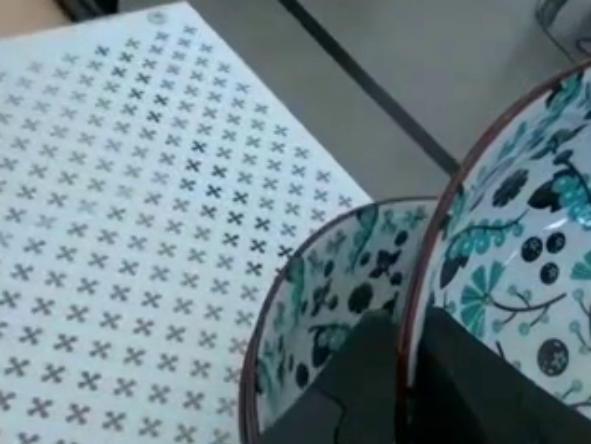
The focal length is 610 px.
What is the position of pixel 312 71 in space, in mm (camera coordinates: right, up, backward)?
(54, 454, -1839)

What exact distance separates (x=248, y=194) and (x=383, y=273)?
102mm

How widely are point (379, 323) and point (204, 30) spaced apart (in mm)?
257

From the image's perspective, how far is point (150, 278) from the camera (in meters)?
0.223

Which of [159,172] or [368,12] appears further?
[368,12]

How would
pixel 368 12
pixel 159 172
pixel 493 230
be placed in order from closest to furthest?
pixel 493 230
pixel 159 172
pixel 368 12

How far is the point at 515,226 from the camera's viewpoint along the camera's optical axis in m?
0.153

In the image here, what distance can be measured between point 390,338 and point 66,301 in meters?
0.152

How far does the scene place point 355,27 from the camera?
204.8 cm

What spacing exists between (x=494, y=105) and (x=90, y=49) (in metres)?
1.860

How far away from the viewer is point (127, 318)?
21.1cm

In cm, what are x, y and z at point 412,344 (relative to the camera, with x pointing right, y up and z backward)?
(1.8, -1.8, -8.9)

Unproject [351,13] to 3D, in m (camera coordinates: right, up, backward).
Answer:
(0.196, 0.718, -2.091)

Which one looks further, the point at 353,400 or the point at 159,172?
the point at 159,172

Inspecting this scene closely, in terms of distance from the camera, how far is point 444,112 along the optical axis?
1.867m

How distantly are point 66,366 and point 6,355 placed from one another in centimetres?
1.8

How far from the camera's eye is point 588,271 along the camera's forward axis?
0.161 metres

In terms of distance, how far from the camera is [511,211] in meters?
0.151

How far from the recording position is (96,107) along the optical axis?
269 mm

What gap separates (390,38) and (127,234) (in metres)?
1.970

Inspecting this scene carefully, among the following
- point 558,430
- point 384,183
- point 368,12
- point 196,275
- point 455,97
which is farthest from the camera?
point 368,12

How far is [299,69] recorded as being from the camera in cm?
183.1

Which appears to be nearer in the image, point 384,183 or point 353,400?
point 353,400
